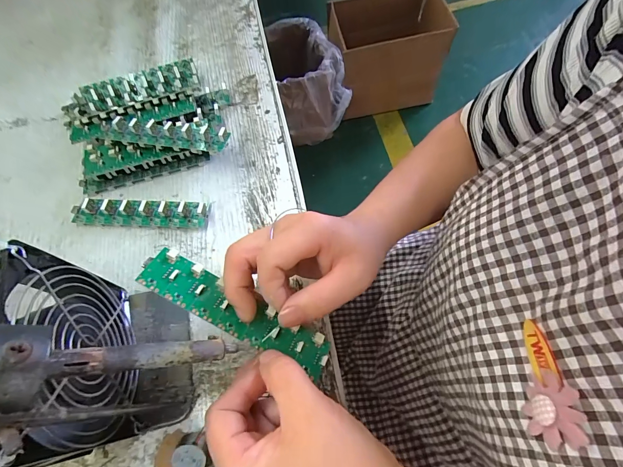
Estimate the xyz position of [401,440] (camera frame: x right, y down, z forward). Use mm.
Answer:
(114, 263, 406)

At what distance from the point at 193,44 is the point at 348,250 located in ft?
1.317

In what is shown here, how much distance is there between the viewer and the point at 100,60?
430 millimetres

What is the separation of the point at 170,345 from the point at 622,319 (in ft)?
0.714

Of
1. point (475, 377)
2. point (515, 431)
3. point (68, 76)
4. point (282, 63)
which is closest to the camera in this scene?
point (515, 431)

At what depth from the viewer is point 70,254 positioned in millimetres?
314

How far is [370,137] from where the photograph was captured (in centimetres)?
121.2

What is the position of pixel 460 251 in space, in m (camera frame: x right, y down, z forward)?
(0.112, 0.014, 0.241)

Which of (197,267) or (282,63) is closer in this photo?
(197,267)

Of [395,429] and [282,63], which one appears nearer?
[395,429]

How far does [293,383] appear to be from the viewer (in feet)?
0.568

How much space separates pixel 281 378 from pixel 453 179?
9.74 inches

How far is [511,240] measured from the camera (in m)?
0.208

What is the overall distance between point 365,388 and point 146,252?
353 mm

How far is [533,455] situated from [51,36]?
0.722 meters

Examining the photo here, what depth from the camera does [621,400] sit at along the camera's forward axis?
5.82 inches

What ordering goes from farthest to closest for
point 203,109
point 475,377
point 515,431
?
point 203,109, point 475,377, point 515,431

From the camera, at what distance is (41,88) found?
424mm

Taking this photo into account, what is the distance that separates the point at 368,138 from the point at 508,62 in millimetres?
780

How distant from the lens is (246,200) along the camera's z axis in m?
0.329

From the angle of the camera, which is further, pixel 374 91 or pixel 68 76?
pixel 374 91

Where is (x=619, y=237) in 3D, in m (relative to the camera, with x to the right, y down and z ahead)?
(0.149, 0.002, 0.155)

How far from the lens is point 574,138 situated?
187 millimetres
